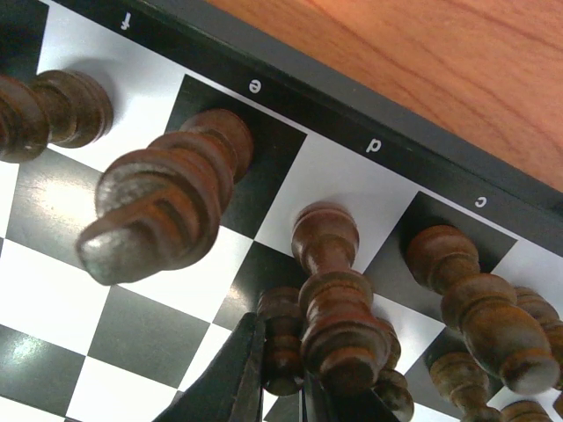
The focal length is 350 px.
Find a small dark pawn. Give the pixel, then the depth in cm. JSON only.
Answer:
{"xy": [283, 330], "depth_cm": 8.5}

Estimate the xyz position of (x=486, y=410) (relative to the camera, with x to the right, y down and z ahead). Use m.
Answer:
(0.054, 0.053, 0.091)

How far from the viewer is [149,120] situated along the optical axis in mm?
83

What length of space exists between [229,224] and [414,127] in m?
0.052

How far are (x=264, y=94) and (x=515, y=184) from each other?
2.61 inches

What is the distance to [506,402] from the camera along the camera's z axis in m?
0.114

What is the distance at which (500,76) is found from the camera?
0.302 ft

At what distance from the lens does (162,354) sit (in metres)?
0.109

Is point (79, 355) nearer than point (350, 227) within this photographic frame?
No

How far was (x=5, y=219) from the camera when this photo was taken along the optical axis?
0.094 metres

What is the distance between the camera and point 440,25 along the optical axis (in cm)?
8.8

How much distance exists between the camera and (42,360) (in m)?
0.112

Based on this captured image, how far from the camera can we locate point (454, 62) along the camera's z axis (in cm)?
9.1

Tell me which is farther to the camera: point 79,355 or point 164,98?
point 79,355

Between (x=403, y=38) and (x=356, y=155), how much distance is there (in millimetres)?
35

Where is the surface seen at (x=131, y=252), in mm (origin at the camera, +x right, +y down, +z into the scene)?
(-15, 4, 34)

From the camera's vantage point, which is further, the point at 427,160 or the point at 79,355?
the point at 79,355

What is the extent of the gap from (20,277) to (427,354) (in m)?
0.125
